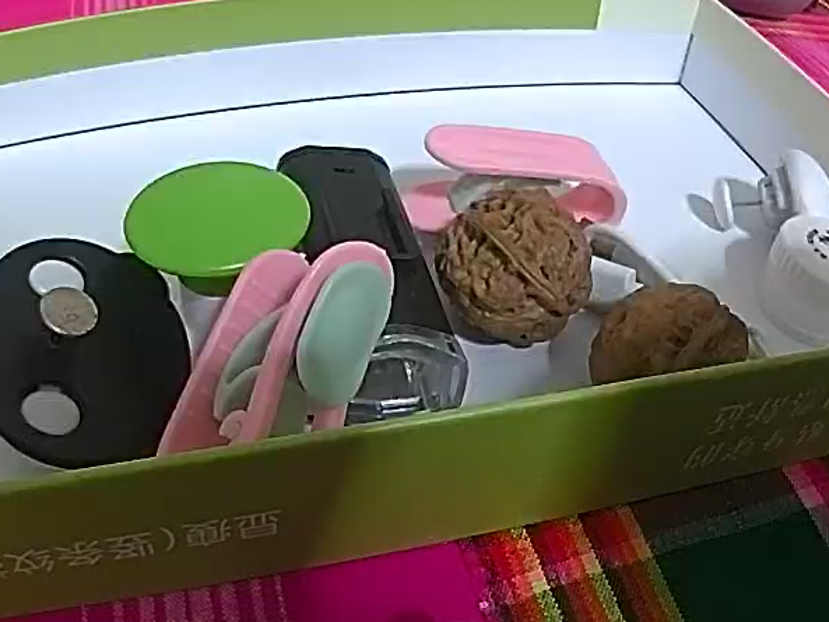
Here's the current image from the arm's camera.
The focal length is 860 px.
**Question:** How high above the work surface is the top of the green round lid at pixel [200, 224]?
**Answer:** 0.032 metres

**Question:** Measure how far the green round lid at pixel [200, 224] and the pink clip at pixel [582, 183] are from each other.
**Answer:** 0.085 metres

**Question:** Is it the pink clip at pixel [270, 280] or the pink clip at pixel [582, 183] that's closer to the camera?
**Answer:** the pink clip at pixel [270, 280]

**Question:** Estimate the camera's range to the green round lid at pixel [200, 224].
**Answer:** 0.149 metres

